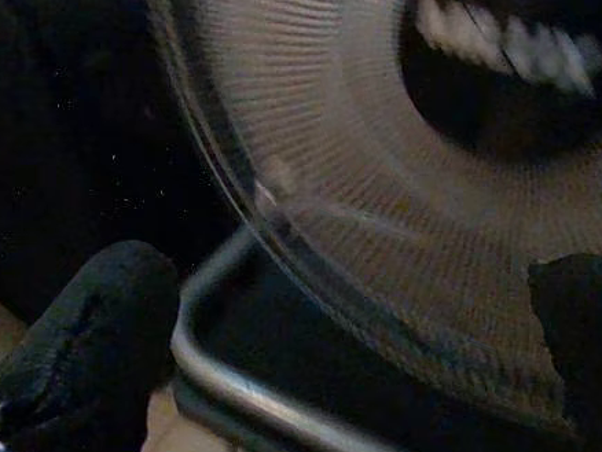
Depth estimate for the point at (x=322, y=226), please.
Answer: Around 27.3 cm
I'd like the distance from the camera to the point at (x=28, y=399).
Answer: Around 6.3 cm
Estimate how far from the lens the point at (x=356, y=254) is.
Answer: Around 26.6 cm
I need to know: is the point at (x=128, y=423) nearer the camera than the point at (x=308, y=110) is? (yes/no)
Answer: Yes
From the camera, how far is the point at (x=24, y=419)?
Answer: Around 6.1 cm
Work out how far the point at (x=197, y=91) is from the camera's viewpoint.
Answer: Around 26.8 cm
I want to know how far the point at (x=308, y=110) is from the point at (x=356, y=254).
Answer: Around 7.3 cm
